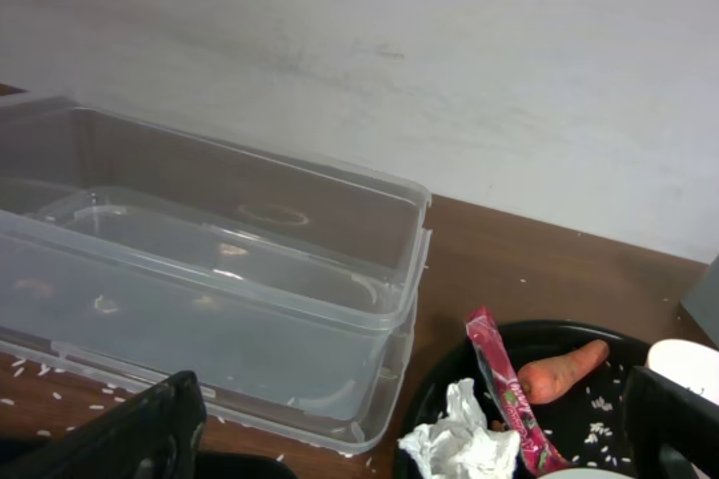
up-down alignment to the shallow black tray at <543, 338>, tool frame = down by 179mm
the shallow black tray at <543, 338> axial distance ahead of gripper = 240mm
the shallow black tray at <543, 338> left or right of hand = right
